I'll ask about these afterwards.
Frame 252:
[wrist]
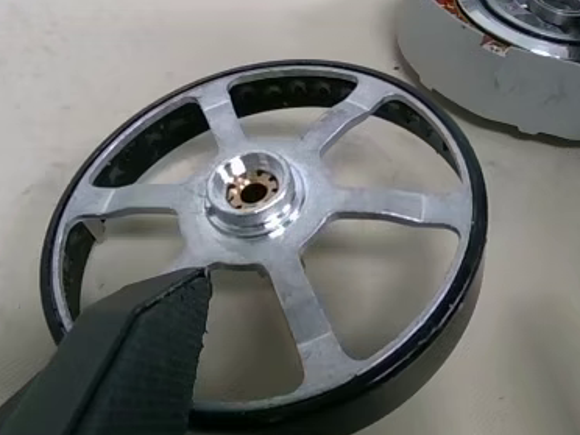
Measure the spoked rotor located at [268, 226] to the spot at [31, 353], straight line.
Approx. 54 mm.
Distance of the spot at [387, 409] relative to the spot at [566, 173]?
Approx. 96 mm.
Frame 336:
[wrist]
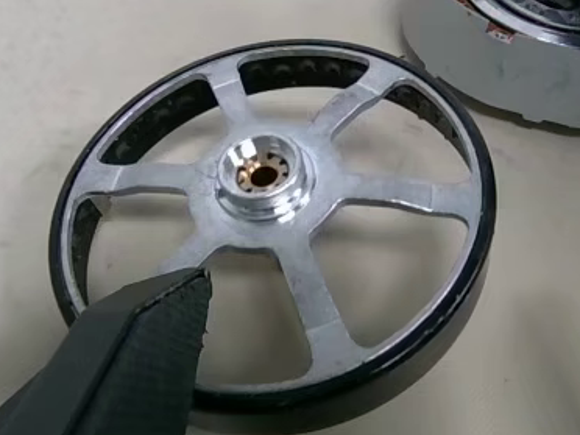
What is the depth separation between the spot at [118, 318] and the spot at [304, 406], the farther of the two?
Approx. 21 mm.
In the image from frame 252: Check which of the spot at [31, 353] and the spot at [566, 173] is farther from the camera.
The spot at [566, 173].
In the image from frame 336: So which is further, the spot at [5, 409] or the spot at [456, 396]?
The spot at [456, 396].
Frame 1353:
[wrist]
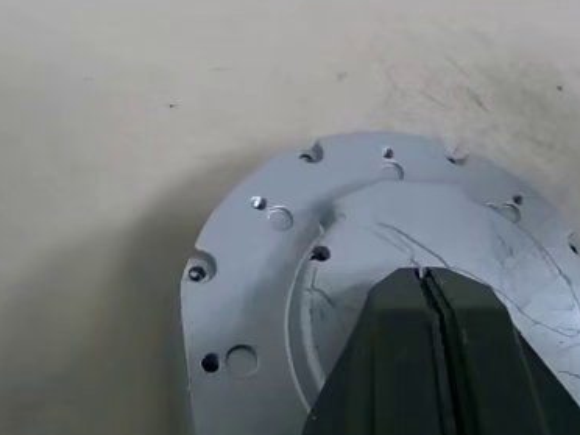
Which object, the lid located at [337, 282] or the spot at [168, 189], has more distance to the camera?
The spot at [168, 189].
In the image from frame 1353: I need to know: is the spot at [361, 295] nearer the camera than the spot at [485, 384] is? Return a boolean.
False
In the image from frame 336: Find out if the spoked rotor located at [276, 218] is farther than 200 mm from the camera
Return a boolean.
False
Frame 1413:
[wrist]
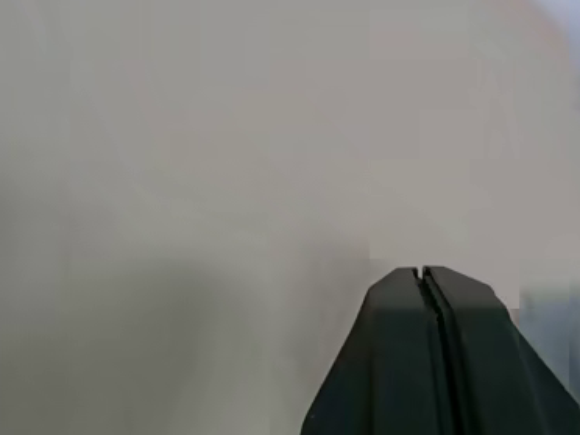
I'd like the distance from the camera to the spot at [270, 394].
Approx. 156 mm.
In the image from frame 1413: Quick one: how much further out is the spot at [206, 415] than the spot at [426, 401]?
Approx. 79 mm.
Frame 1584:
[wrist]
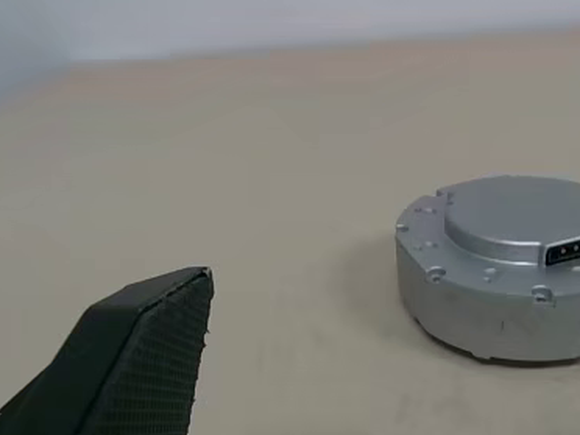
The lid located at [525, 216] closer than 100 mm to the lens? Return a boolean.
False
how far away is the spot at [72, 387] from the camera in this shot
Approx. 66 mm.
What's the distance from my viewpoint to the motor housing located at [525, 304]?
Approx. 178 mm.
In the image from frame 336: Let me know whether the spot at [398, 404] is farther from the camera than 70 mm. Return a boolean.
True
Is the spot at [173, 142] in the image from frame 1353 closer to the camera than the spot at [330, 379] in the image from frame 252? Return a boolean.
False
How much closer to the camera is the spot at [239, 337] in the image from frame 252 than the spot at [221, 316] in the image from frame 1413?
31 mm.
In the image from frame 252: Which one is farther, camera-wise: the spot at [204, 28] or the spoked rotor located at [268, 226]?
The spot at [204, 28].
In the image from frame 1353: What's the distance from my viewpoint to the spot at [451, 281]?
Approx. 94 mm.
